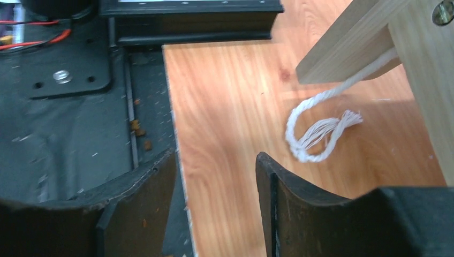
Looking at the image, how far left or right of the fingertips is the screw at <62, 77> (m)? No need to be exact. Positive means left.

0.13

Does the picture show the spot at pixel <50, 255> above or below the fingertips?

below

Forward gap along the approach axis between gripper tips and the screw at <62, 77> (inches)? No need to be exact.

3

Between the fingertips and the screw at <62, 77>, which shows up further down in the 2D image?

the fingertips

